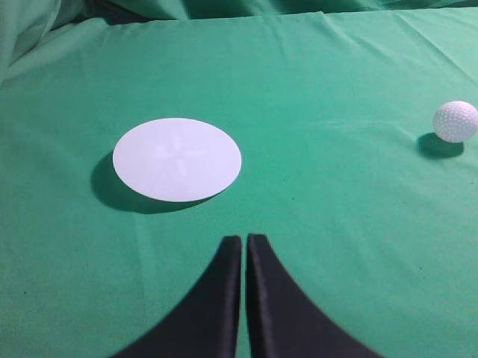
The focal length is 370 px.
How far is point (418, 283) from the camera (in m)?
0.252
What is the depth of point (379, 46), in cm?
55.3
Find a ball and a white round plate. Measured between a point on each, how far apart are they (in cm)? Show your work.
Ball: pixel (455, 121), depth: about 34.6 cm
White round plate: pixel (177, 159), depth: about 34.6 cm
Offset in the image plane: about 26.3 cm
Depth offset = 34.6 - 34.6 = 0.0 cm
Straight-line distance = sqrt(offset in the image plane^2 + depth offset^2) = sqrt(26.3^2 + 0.0^2) = 26.3 cm
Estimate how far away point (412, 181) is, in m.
0.325
